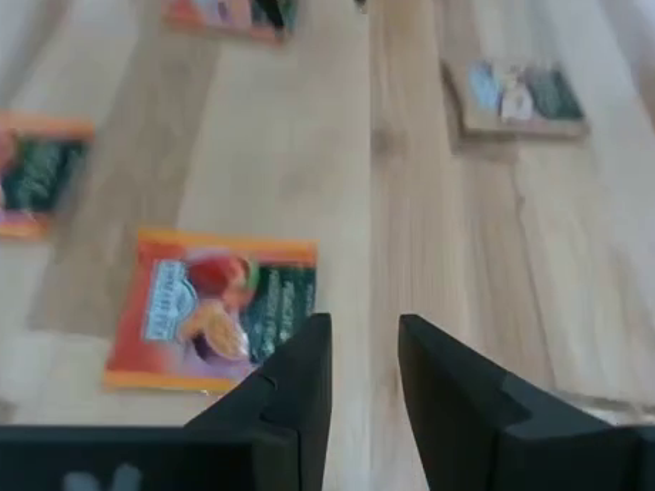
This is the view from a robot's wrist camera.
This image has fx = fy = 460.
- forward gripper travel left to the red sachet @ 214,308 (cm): 6.5
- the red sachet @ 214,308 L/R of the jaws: left
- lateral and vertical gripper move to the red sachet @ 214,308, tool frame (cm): left by 5.3, down by 2.9
